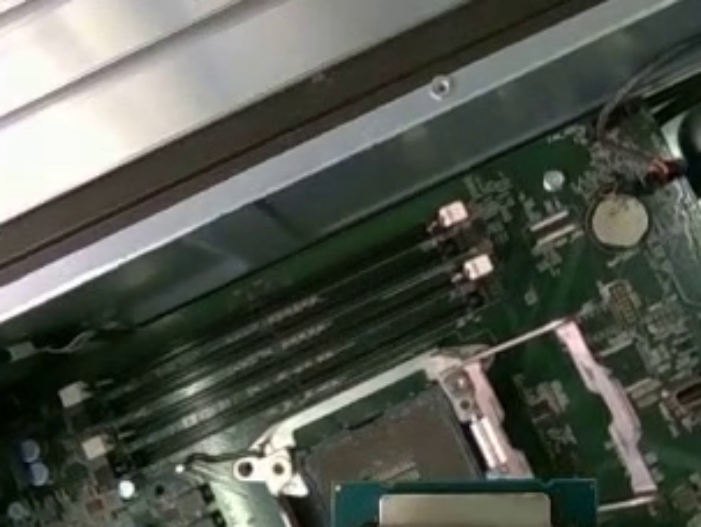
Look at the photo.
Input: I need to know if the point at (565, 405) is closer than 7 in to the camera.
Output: No
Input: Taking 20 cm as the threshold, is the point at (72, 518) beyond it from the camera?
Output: Yes
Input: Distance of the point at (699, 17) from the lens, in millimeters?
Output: Approx. 265 mm
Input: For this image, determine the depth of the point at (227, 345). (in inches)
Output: Approx. 13.3 in
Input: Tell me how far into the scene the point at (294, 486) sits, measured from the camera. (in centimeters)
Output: Approx. 33.1 cm
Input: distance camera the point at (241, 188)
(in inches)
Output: Approx. 7.5 in
